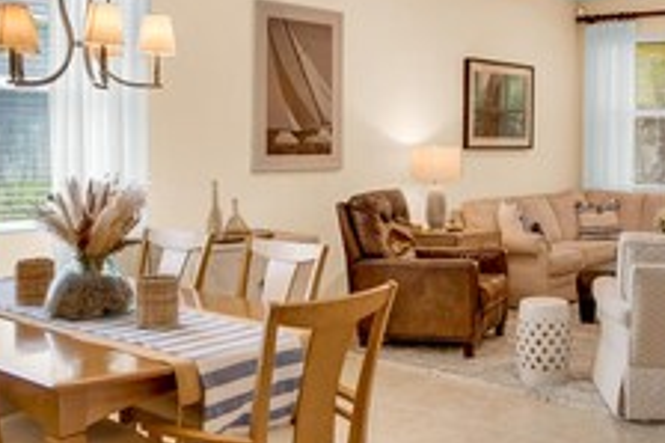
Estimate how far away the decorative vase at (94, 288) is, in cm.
302.0
